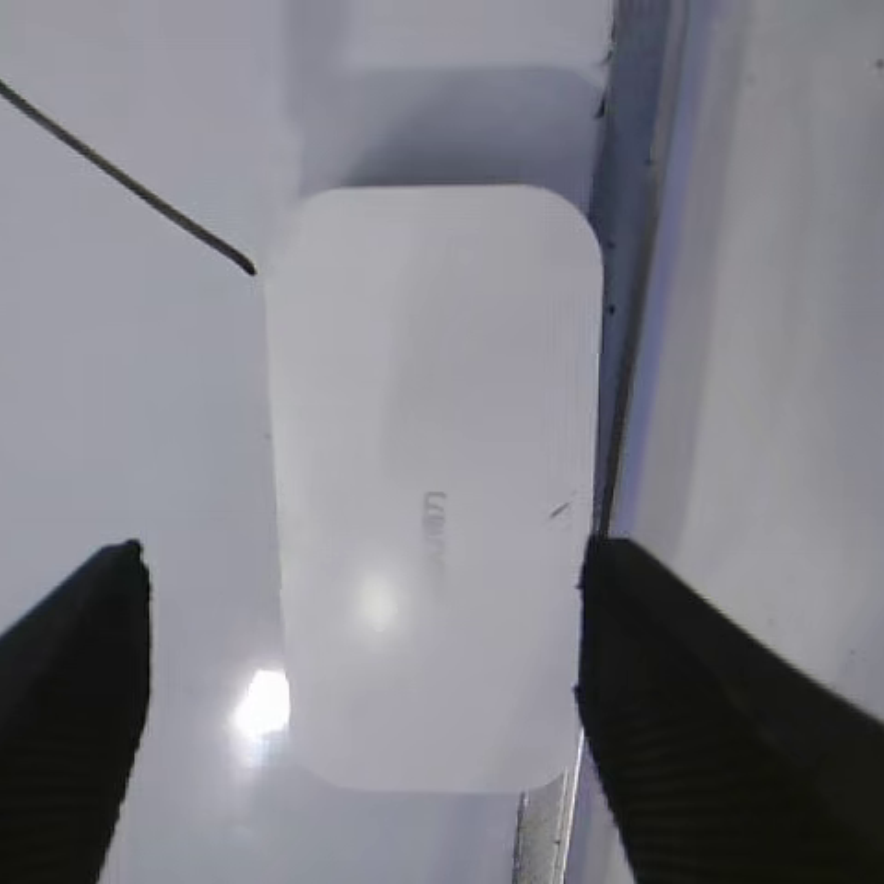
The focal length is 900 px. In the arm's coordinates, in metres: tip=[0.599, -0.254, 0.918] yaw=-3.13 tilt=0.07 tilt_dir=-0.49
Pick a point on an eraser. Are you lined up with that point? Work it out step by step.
Eraser: at (430, 483)
Going straight down, the gripper lands at: (374, 422)
Gap right in the image: about 0.012 m
Gap up in the image: about -0.012 m
Image right, in the arm's axes = (cos(yaw), sin(yaw)) = (cos(-3.13), sin(-3.13)) = (-1.000, -0.012)
Image up, in the arm's axes = (-sin(yaw), cos(yaw)) = (0.012, -1.000)
Move = gap right * image right + gap up * image up = 0.012 * (-1.000, -0.012) + (-0.012) * (0.012, -1.000) = (-0.012, 0.012) m
New position = tip + move = (0.599, -0.254) + (-0.012, 0.012) = (0.587, -0.242) m
Length of the move = sqrt((-0.012)^2 + 0.012^2) = 0.017 m
Lined up (within 0.02 m)? 0.017 < 0.02, so yes
